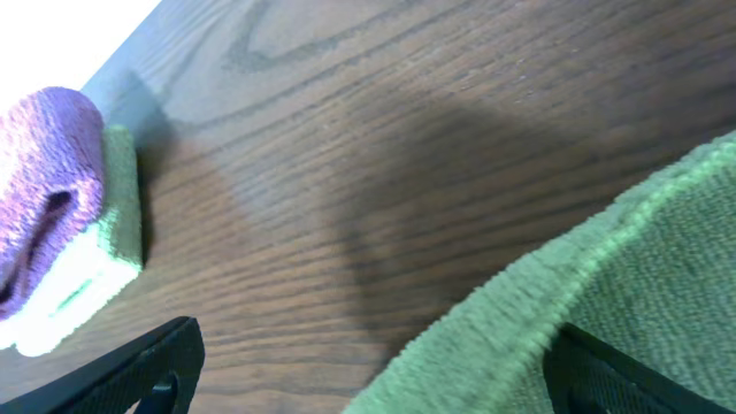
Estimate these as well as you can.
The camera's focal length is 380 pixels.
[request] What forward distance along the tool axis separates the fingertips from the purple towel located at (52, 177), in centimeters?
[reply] 9.1 centimeters
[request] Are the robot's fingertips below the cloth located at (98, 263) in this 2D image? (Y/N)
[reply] Y
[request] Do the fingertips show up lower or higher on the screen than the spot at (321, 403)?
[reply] higher
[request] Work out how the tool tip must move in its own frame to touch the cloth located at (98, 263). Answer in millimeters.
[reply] 149 millimeters to the left, 44 millimeters down and 97 millimeters forward
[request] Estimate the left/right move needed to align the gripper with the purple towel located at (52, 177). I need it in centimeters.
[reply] 15.0 centimeters to the left
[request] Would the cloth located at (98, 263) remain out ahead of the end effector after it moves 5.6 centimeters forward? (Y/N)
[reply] Y
